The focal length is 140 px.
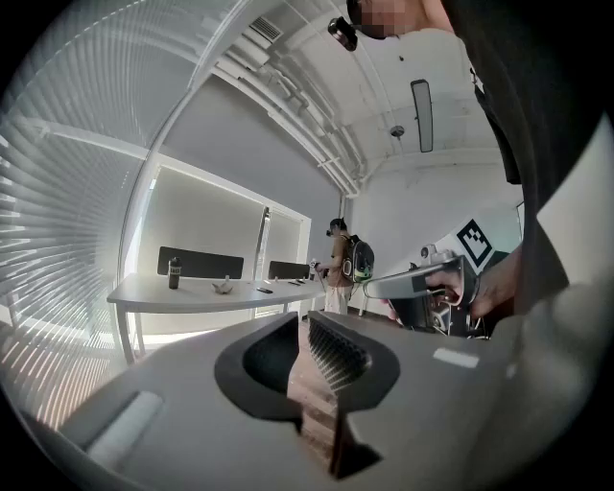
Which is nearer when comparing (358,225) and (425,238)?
(425,238)

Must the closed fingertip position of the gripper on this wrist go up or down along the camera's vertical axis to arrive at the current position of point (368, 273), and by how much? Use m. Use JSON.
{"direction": "down", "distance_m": 0.293}

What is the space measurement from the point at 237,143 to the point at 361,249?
1.858 m

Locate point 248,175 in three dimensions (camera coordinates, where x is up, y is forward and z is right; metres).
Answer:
(0.778, 1.520, -0.655)

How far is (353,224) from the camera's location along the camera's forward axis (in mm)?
3433

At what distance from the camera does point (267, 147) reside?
169.6cm

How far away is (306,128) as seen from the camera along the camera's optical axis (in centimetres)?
164.2

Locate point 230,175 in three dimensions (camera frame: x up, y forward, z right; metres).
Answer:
(0.711, 1.346, -0.790)

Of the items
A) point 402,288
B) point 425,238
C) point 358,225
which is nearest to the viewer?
point 402,288

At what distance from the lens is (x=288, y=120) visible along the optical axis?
60.32 inches

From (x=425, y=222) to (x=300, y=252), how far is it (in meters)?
2.614

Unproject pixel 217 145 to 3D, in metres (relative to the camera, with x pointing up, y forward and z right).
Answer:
(1.002, 1.189, -0.910)

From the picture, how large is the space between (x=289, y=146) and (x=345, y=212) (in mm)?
2059

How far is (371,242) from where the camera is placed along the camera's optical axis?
3.105m

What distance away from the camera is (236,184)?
4.582ft

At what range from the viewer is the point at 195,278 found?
1.073 m

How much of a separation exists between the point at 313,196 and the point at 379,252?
1869 mm

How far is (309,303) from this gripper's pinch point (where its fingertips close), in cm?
280.8

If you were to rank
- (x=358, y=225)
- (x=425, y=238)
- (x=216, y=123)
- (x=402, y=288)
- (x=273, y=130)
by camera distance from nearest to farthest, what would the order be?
(x=402, y=288), (x=216, y=123), (x=273, y=130), (x=425, y=238), (x=358, y=225)

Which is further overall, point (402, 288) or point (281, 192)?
point (281, 192)

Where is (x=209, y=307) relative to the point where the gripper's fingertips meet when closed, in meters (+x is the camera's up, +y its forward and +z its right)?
(-0.320, 0.591, -0.559)

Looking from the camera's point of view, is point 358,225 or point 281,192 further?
point 358,225

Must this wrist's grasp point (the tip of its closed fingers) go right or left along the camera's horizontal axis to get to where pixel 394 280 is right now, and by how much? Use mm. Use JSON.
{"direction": "right", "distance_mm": 99}

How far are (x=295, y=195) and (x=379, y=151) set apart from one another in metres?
2.361

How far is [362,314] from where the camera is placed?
286.9 centimetres

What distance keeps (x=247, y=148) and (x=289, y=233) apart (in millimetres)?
1327

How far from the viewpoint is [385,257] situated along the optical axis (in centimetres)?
287.4
